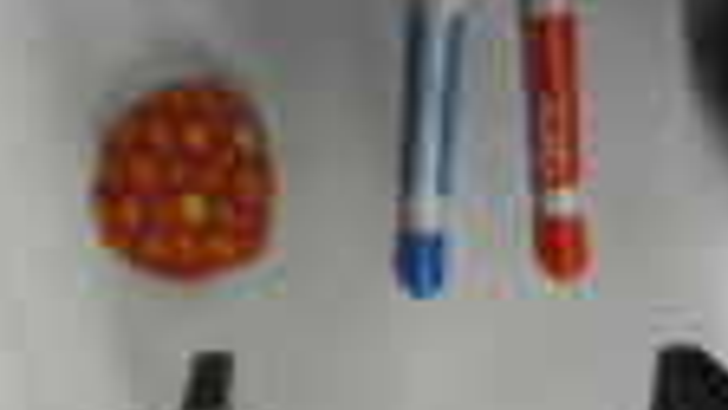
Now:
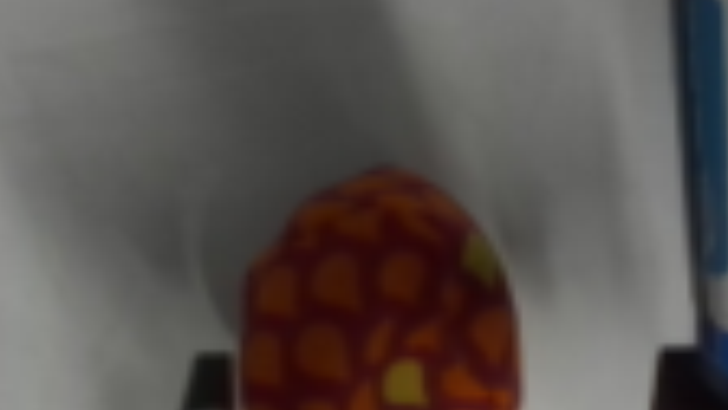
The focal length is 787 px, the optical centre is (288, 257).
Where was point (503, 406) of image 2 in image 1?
[251, 235]
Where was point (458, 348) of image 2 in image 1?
[226, 190]
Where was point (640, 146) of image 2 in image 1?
[377, 103]
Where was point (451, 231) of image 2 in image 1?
[230, 116]
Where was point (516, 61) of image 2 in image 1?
[309, 34]
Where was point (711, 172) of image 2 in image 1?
[412, 126]
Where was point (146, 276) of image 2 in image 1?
[52, 123]
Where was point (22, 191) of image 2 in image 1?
out of view
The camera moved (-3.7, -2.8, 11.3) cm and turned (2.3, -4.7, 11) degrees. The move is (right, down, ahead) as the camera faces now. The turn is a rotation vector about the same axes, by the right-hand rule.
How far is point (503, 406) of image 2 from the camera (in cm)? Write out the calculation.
Match in image 1: (251, 235)
Lens distortion: small
Without the rotation = (251, 235) rotated by (-2.3, 4.7, -11) degrees = (315, 268)
Shift in x = 315 − 503 = -188 px
Pixels from centre = 315 − 288 = 27 px
Depth = (focal length × move right − pixels from centre × move ahead) ÷ shift = (787 × (-3.7) − 27 × 11.3) ÷ (-188) = (-2911.9 − 305.1) ÷ (-188) = -3217 ÷ (-188) = 17.1 cm
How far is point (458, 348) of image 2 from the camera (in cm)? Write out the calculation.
Match in image 1: (226, 190)
Lens distortion: small
Without the rotation = (226, 190) rotated by (-2.3, 4.7, -11) degrees = (282, 229)
Shift in x = 282 − 458 = -176 px
Pixels from centre = 282 − 288 = -6 px
Depth = (focal length × move right − pixels from centre × move ahead) ÷ shift = (787 × (-3.7) − (-6) × 11.3) ÷ (-176) = (-2911.9 − (-67.8)) ÷ (-176) = -2844.1 ÷ (-176) = 16.2 cm
